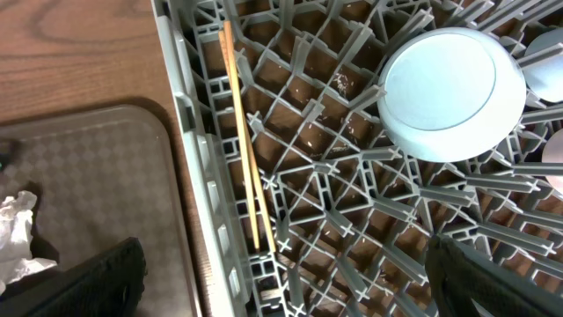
lateral correction for the white tissue at x=18, y=267: left
Up/down to aim the jaws at the white tissue at x=18, y=267 (camera frame): down
